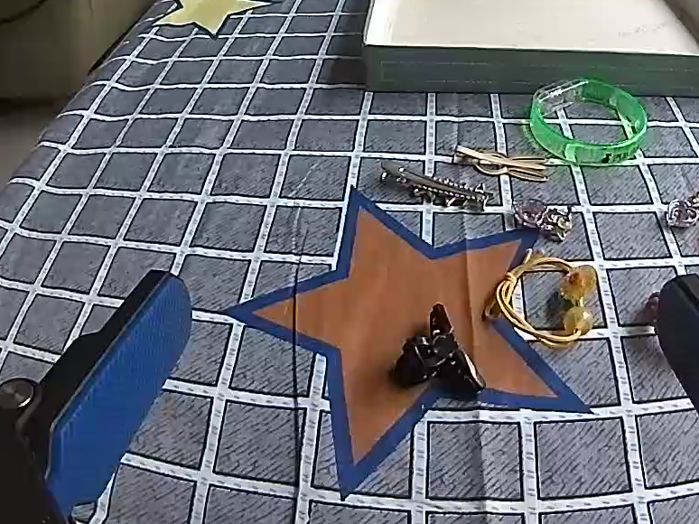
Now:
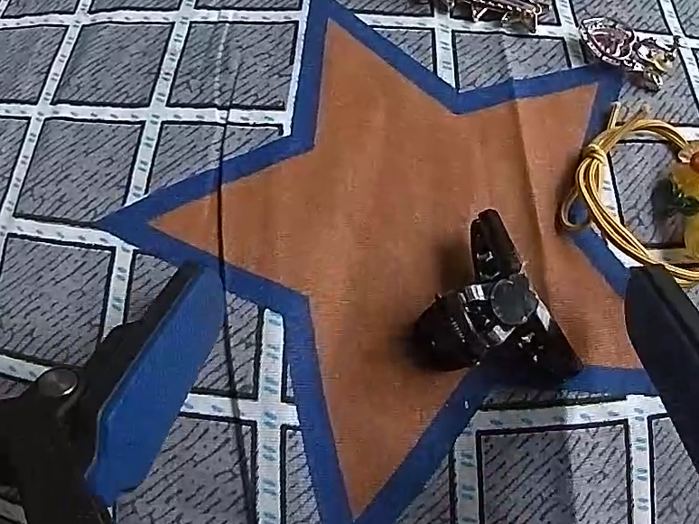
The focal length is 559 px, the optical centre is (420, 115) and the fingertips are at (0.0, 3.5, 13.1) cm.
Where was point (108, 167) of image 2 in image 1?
[228, 283]
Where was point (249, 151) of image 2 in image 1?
[312, 277]
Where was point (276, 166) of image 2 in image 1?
[327, 285]
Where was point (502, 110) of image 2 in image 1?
[457, 256]
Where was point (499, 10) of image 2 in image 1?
[462, 199]
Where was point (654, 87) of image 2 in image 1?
[559, 239]
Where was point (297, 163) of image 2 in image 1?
[339, 284]
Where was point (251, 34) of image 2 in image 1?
[314, 215]
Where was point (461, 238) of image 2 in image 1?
[425, 322]
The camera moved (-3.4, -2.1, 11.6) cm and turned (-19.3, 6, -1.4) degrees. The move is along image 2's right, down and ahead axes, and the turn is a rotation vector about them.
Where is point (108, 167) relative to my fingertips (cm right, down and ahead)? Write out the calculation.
In image 1: (228, 283)
Lens distortion: too large to triangulate
Depth ≈ 13.8 cm
Right of the camera ≈ -8.7 cm
Down from the camera ≈ 1.5 cm
Offset = (right, down, depth) - fingertips = (-8.7, 1.5, 13.8) - (0.0, 3.5, 13.1) = (-8.7, -2.0, 0.7) cm
Between the fingers? no
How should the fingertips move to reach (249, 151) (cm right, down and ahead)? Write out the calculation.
In image 1: (312, 277)
Lens distortion: too large to triangulate
Depth ≈ 14.4 cm
Right of the camera ≈ -4.6 cm
Down from the camera ≈ 1.0 cm
Offset = (right, down, depth) - fingertips = (-4.6, 1.0, 14.4) - (0.0, 3.5, 13.1) = (-4.6, -2.5, 1.3) cm
Between the fingers? no
